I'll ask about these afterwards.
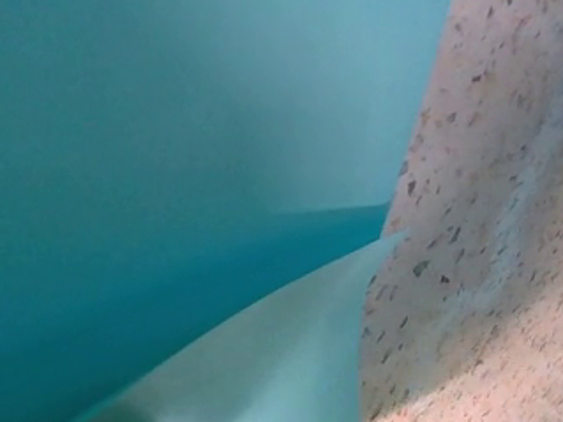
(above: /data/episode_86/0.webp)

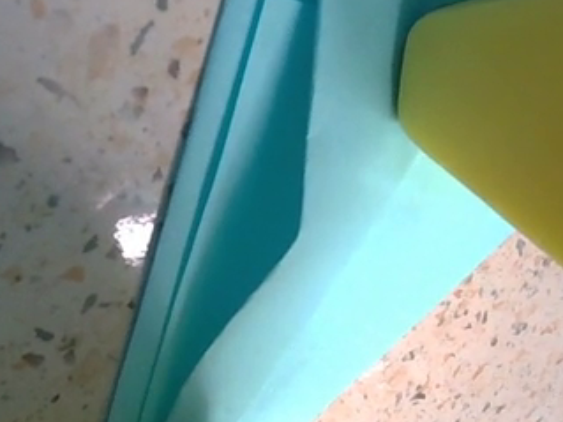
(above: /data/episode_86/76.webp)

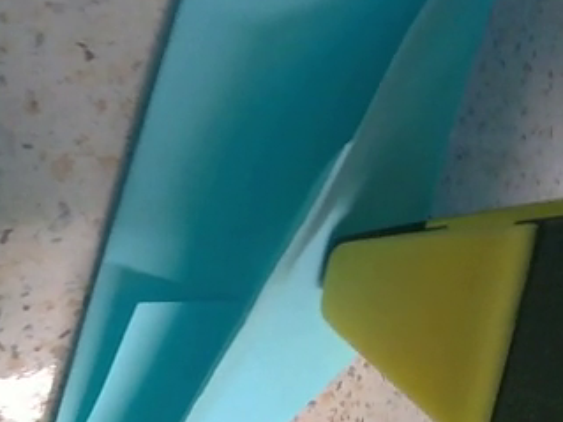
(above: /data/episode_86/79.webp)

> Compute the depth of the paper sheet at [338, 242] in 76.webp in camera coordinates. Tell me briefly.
Roughly 96 mm.
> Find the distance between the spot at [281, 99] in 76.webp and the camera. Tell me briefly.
Roughly 79 mm from the viewpoint.
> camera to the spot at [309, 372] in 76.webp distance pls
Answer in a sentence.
That's 104 mm.
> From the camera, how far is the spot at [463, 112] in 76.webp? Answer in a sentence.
I'd estimate 82 mm.
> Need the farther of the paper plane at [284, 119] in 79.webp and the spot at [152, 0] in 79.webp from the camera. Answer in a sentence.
The paper plane at [284, 119] in 79.webp is deeper.
